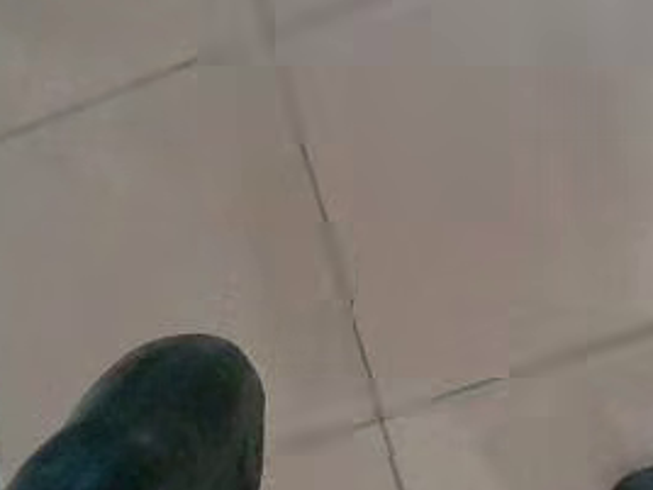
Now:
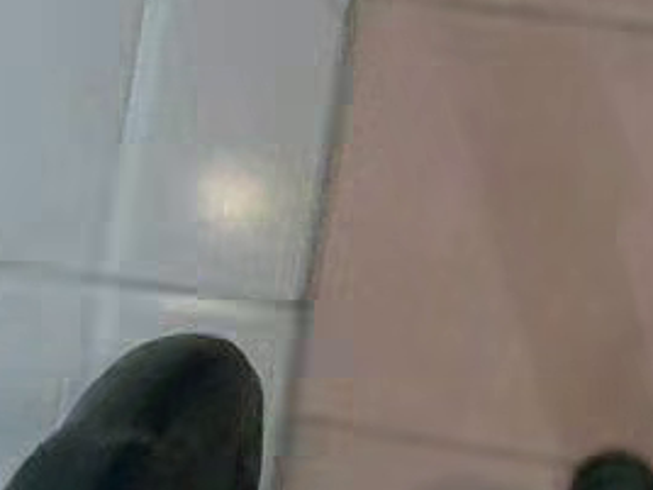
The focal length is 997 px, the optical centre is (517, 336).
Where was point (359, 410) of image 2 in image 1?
hidden
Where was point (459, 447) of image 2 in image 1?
hidden
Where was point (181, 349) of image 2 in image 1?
on the gripper
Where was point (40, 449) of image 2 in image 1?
on the gripper
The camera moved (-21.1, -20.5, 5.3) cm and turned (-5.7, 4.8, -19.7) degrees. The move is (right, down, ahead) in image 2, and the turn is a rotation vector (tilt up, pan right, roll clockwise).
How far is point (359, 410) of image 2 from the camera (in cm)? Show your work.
Match in image 1: hidden, so can't triangulate
Depth by eye ≈ 66.8 cm
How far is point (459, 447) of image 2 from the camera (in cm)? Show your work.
Match in image 1: hidden, so can't triangulate
Depth by eye ≈ 66.5 cm
